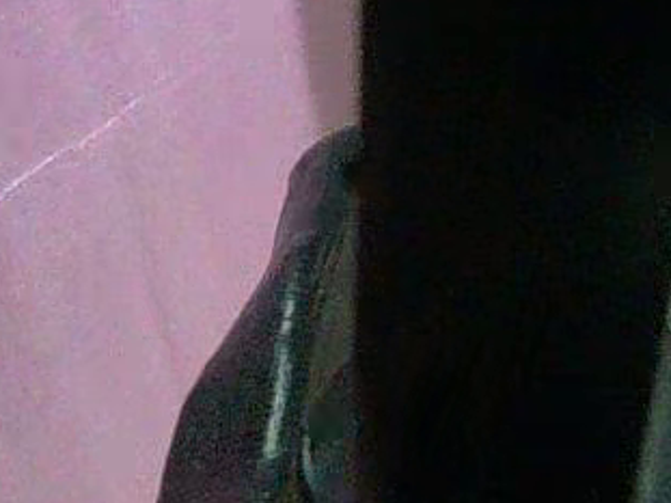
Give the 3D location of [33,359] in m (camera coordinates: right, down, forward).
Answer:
(-0.092, 0.032, 0.278)

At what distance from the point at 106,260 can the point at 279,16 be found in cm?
16.3

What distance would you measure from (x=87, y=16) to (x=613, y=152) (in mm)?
260

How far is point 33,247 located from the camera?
27.2cm

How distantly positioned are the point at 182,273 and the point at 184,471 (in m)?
0.29

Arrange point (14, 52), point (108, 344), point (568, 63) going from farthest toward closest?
point (108, 344)
point (14, 52)
point (568, 63)

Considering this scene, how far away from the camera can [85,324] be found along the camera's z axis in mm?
299

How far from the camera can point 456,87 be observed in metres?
0.05

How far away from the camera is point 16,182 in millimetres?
262

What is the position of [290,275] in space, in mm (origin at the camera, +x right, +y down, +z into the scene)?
(-4, 2, 75)

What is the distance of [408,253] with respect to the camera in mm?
57

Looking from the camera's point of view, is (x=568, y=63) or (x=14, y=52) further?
(x=14, y=52)

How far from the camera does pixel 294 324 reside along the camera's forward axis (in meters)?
0.07

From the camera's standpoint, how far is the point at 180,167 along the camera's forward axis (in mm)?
342

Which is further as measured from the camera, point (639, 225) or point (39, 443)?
point (39, 443)

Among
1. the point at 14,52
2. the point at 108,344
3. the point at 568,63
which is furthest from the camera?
the point at 108,344

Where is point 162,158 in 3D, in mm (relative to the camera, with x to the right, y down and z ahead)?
(-64, -35, 330)

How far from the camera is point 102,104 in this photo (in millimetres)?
295

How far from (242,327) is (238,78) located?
31.8 cm

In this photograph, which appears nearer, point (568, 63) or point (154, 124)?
point (568, 63)

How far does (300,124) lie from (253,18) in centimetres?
6.9

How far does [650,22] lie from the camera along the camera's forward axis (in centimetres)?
5.0
